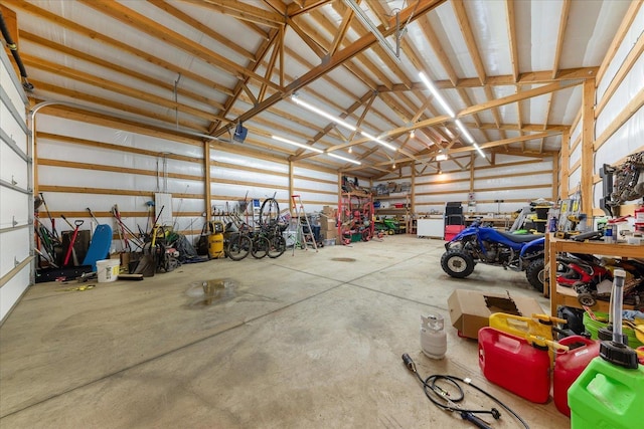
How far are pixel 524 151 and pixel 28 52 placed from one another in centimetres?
1366

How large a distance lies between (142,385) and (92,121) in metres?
6.00

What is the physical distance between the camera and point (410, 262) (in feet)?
16.9

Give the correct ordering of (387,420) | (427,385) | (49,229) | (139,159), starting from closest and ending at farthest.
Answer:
(387,420), (427,385), (49,229), (139,159)

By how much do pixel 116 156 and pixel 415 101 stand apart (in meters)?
7.62

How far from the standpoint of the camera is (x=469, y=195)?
10141 millimetres

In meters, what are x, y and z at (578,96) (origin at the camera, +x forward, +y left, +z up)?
(4.43, -5.11, 2.35)

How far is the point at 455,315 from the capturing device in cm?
208

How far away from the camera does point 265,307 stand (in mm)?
2674

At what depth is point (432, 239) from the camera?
999cm

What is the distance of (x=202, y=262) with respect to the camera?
5367mm

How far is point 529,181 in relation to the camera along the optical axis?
8.92 meters

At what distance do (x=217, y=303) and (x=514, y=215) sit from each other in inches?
395

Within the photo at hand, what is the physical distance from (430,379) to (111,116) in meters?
7.15

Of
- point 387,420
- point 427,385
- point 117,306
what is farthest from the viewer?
point 117,306

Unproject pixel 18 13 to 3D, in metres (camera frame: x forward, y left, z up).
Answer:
(3.03, 4.14, 2.74)

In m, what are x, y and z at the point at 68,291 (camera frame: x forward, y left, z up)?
(3.34, 3.80, -1.16)

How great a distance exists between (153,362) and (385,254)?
5.48 m

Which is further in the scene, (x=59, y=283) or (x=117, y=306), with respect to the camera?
(x=59, y=283)

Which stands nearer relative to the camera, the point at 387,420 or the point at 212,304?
the point at 387,420

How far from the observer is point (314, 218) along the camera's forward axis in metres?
8.41

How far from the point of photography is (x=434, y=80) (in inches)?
188

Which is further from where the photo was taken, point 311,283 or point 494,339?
point 311,283
